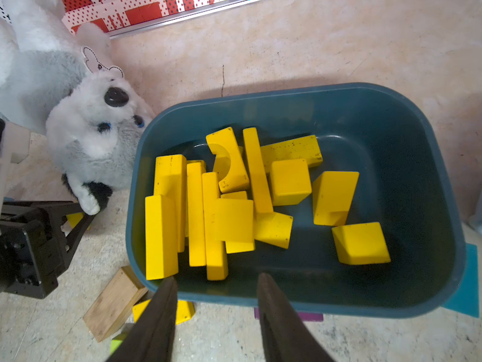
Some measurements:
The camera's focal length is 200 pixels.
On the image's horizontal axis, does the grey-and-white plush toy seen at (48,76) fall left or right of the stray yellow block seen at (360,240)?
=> left
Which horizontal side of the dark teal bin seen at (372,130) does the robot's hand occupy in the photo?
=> left
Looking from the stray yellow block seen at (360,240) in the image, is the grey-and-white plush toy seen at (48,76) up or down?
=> up
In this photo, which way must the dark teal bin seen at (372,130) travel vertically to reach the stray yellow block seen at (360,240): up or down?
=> down
